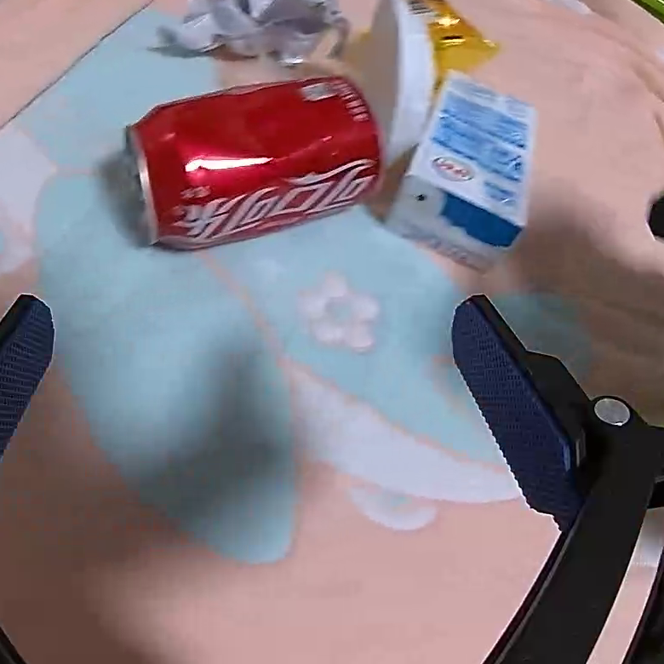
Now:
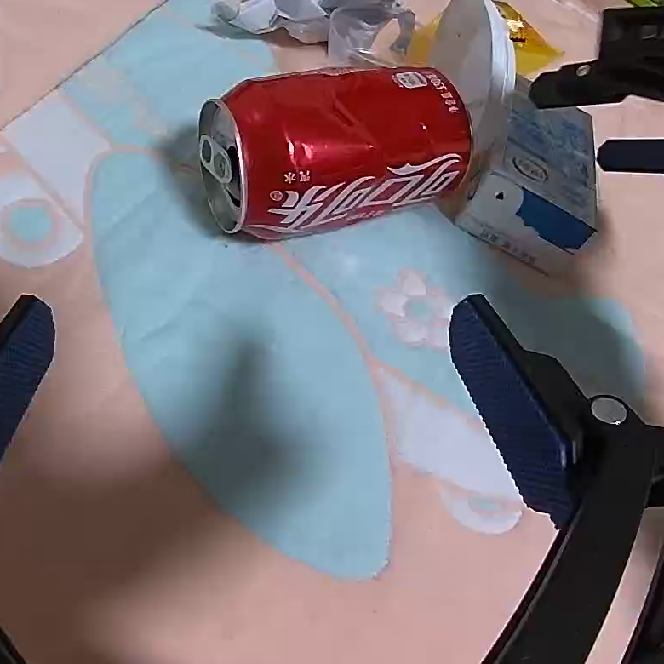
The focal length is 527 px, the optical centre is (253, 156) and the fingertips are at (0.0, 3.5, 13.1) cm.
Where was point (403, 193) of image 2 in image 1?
[314, 201]
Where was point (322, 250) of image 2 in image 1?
[243, 256]
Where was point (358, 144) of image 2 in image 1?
[259, 158]
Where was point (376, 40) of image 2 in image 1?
[316, 48]
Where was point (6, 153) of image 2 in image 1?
out of view
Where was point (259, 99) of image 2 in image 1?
[167, 122]
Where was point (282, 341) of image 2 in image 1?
[200, 343]
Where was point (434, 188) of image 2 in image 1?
[348, 193]
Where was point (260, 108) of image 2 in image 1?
[167, 131]
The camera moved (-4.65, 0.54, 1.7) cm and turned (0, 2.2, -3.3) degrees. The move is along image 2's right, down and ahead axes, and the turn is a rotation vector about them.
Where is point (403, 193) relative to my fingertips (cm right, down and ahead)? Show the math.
Match in image 1: (314, 201)
Lens distortion: small
Corrected for the turn = (314, 201) rotated by (0, -2.2, 3.3) degrees = (291, 204)
Disparity in x = 291 - 403 = -112 px
Pixels from centre = 291 - 253 = 38 px
Depth = (focal length × move right - pixels from centre × move ahead) / disparity = (527 × (-4.65) - 38 × 1.7) / (-112) = (-2450.55 - 64.6) / (-112) = -2515.15 / (-112) = 22.5 cm
Right of the camera ≈ 6.6 cm
Down from the camera ≈ 1.6 cm
Offset = (right, down, depth) - fingertips = (6.6, 1.6, 22.5) - (0.0, 3.5, 13.1) = (6.6, -1.9, 9.4) cm
If I closed now, would that point be between the fingertips? no
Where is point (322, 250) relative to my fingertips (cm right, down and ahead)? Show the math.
Match in image 1: (243, 256)
Lens distortion: small
Corrected for the turn = (243, 256) rotated by (0, -2.2, 3.3) degrees = (217, 255)
Disparity in x = 217 - 322 = -105 px
Pixels from centre = 217 - 253 = -36 px
Depth = (focal length × move right - pixels from centre × move ahead) / disparity = (527 × (-4.65) - (-36) × 1.7) / (-105) = (-2450.55 - (-61.2)) / (-105) = -2389.35 / (-105) = 22.8 cm
Right of the camera = (x - centre x) × depth / focal length = (322 - 253) × 22.8 / 527 = 3.0 cm
Down from the camera = (y - centre y) × depth / focal length = (250 - 156) × 22.8 / 527 = 4.1 cm
Offset = (right, down, depth) - fingertips = (3.0, 4.1, 22.8) - (0.0, 3.5, 13.1) = (3.0, 0.6, 9.7) cm
If I closed now, would that point be between the fingertips? no
